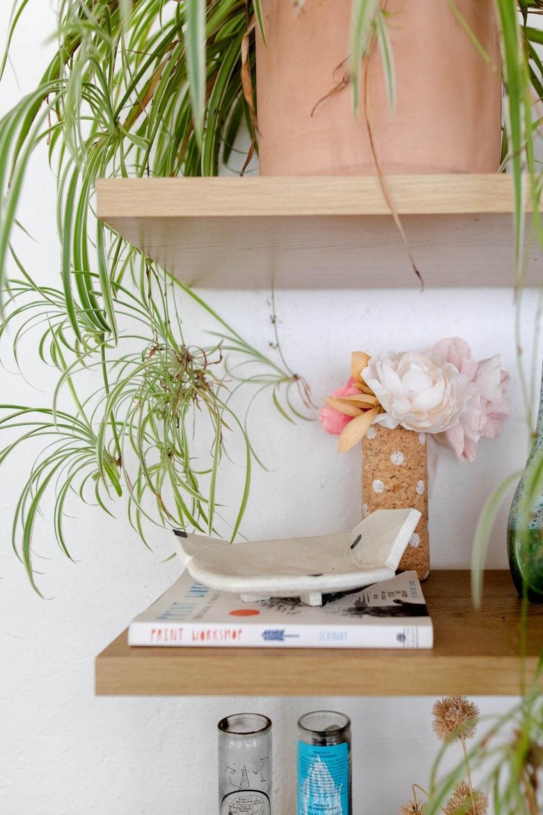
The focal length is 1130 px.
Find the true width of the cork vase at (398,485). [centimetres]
About 6.5 centimetres.

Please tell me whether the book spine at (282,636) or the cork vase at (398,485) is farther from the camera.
The cork vase is the farther one.

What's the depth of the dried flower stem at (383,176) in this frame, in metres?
Around 0.883 metres.

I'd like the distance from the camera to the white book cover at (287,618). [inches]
It's roughly 36.5 inches from the lens.

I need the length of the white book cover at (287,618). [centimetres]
My estimate is 24.3 centimetres.

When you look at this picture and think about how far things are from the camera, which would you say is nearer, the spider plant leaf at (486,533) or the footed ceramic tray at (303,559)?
Should be the spider plant leaf.

